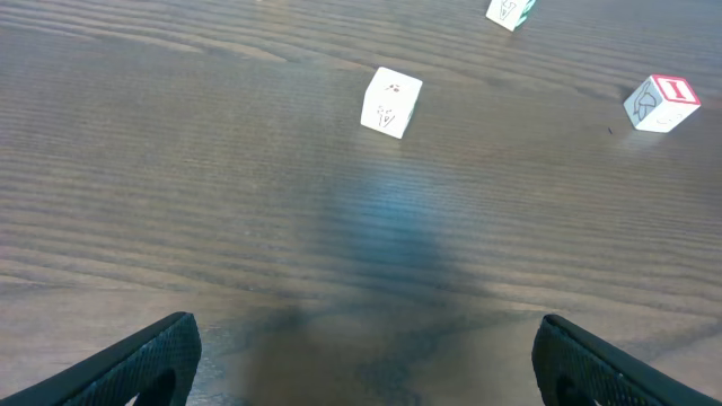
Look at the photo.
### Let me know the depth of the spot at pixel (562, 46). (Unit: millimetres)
336mm

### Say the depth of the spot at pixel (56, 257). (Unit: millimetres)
183mm

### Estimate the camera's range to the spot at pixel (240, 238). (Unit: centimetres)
20.1cm

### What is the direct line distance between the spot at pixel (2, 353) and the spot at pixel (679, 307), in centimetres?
34.8cm

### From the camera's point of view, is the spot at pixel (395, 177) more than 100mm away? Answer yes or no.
Yes

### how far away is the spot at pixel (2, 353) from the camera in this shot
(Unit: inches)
6.3in

